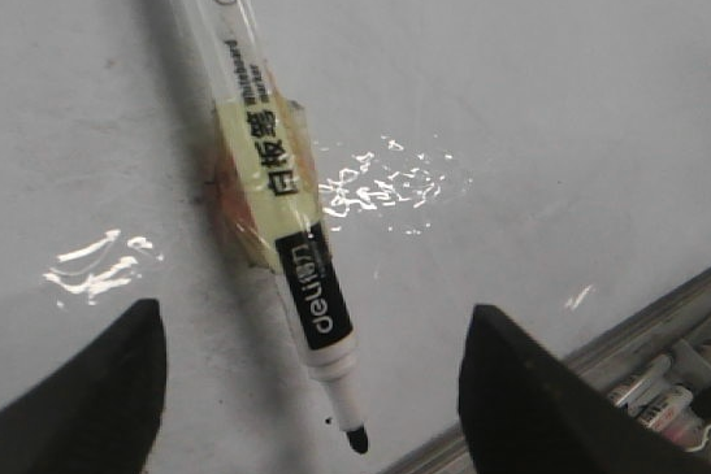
In its own camera frame, must the tool tip rise or drop to point straight at the marker at (267, 179)? Answer: up
Distance the end effector must still advance to draw level with the marker at (267, 179) (inches)? Digits only. Answer: 1.4
Sideways adjustment for the marker at (267, 179) (inches)? Answer: 0.4 left
